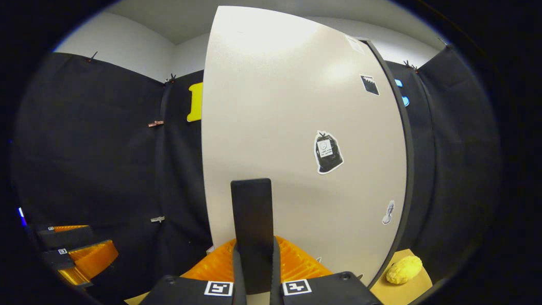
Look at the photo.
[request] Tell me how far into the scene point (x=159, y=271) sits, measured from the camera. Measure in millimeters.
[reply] about 577 mm
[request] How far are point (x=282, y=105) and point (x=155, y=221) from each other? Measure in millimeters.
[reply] about 1006 mm
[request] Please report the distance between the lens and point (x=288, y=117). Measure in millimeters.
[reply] about 167 mm
